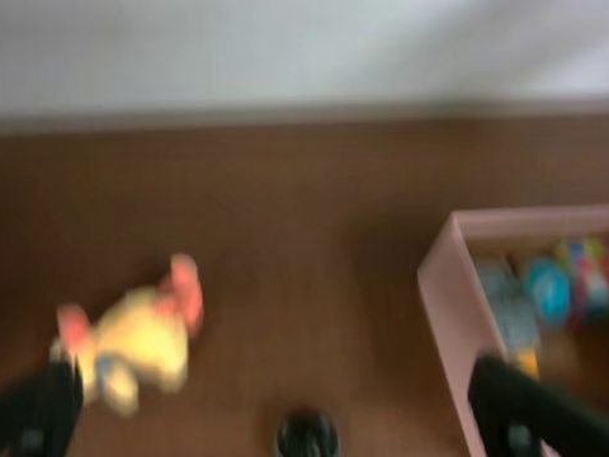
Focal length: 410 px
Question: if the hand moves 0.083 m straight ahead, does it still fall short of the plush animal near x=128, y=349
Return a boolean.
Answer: true

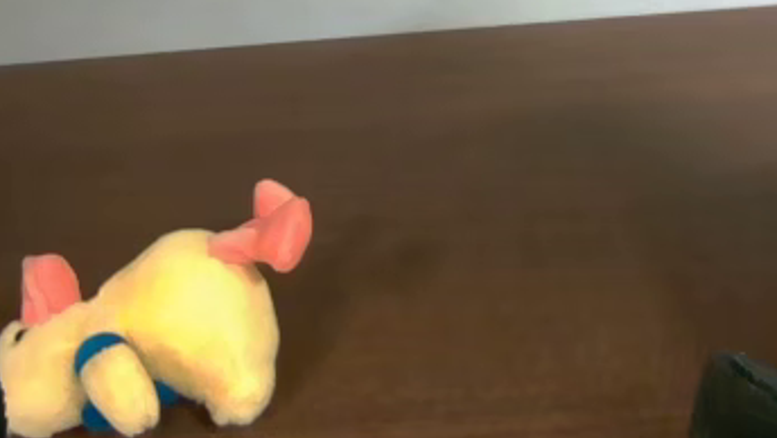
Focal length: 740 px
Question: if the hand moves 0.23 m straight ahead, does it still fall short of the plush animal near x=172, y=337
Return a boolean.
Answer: false

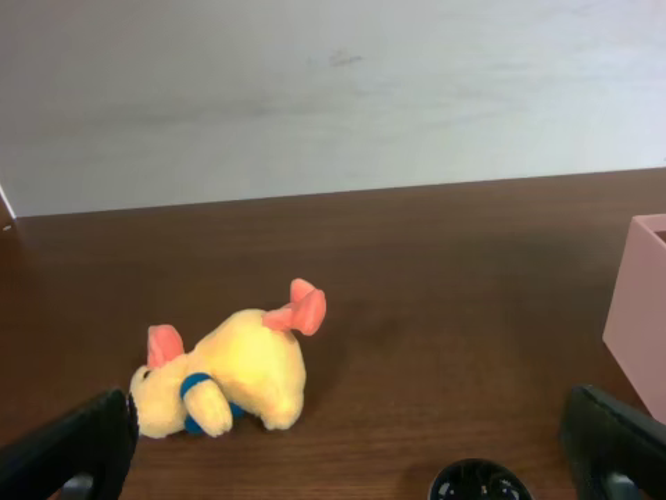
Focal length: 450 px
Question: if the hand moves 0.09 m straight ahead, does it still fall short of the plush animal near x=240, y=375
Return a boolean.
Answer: true

